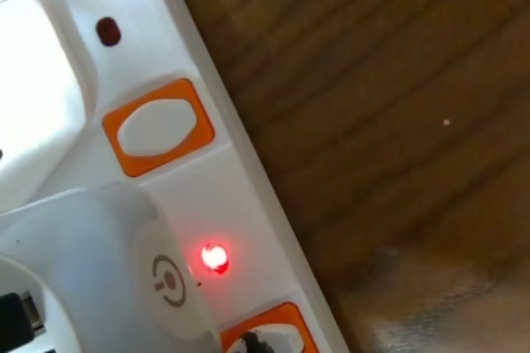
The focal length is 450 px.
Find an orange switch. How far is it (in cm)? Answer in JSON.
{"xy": [158, 127], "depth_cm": 10.3}
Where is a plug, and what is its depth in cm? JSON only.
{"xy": [0, 106], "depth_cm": 10.7}
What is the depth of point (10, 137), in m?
0.11
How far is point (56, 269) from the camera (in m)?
0.07
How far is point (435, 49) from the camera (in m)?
0.10
